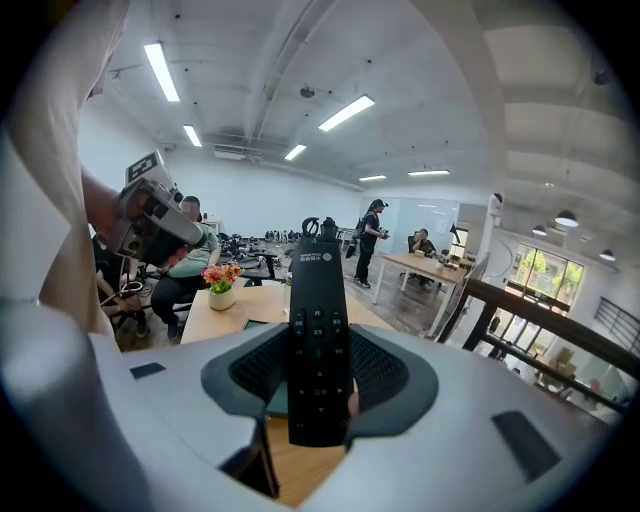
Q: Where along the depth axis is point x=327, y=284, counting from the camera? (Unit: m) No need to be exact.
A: 0.1
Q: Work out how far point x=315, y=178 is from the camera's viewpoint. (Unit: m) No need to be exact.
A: 5.4
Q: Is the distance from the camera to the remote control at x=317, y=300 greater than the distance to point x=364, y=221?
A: no
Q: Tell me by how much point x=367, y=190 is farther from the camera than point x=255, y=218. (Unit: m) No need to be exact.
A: 1.1
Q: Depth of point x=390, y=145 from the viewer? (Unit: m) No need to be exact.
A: 3.6
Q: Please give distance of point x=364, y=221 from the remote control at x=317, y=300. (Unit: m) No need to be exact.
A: 2.6
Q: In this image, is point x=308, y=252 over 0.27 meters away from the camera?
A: no
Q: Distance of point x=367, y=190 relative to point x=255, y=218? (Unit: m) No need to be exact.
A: 4.7
